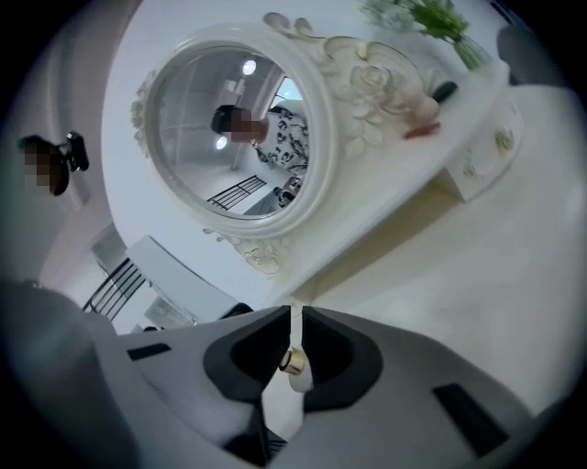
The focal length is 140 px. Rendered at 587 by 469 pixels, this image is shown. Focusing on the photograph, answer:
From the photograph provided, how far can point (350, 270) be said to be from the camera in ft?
0.907

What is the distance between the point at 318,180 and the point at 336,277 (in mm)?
218

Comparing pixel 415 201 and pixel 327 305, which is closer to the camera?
pixel 415 201

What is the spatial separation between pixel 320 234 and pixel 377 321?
0.211 meters

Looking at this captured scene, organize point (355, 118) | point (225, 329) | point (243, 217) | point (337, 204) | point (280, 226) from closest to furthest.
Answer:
1. point (225, 329)
2. point (355, 118)
3. point (337, 204)
4. point (280, 226)
5. point (243, 217)

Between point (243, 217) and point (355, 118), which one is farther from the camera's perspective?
point (243, 217)

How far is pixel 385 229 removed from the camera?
0.242m

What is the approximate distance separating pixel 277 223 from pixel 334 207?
0.438ft

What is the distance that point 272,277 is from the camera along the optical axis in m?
0.487

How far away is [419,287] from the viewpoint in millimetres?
126

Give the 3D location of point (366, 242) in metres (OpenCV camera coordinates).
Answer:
(0.153, 0.013, 0.279)

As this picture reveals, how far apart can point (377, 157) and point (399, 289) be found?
0.709ft

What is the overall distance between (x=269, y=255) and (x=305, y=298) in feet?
0.553

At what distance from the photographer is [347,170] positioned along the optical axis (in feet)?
0.754

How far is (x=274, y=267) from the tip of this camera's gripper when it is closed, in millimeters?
358

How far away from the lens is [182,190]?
1.303 feet

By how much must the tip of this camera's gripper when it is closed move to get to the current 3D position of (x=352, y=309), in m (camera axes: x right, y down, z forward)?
(0.105, 0.071, 0.104)

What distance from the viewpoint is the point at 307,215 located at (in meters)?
0.290

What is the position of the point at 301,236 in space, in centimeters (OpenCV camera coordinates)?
(1.5, 0.1, 34.4)

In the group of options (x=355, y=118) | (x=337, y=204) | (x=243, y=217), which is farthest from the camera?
(x=243, y=217)

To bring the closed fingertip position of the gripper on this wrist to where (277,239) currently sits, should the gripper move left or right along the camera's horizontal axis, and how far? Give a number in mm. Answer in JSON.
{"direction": "left", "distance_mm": 41}

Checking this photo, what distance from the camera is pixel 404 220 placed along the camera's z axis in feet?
0.682

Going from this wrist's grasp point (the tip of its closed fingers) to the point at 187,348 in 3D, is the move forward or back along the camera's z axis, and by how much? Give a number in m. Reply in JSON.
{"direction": "back", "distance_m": 0.065}

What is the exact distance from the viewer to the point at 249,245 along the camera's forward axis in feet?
1.389

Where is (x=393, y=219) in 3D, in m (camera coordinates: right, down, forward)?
(0.190, -0.033, 0.237)

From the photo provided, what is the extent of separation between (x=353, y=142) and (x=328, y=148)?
0.045m

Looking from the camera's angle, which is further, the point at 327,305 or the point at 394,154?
the point at 327,305
